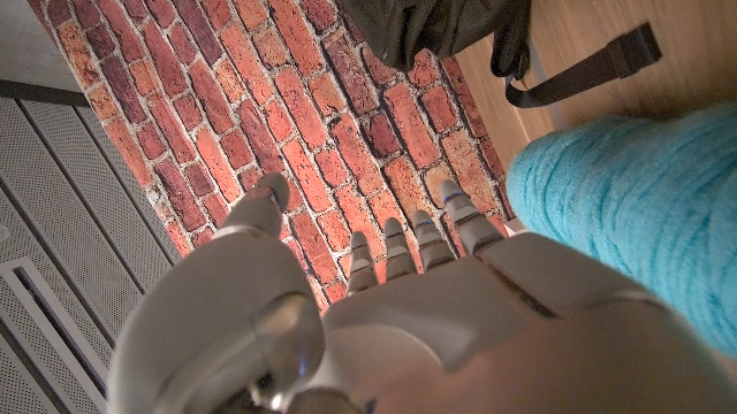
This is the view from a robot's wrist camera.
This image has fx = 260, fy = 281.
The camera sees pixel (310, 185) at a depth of 64.1cm.
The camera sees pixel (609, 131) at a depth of 18.7cm.
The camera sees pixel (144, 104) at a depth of 67.9cm.
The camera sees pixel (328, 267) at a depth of 66.2cm.
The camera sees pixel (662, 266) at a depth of 11.4cm.
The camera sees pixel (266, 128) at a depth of 64.1cm.
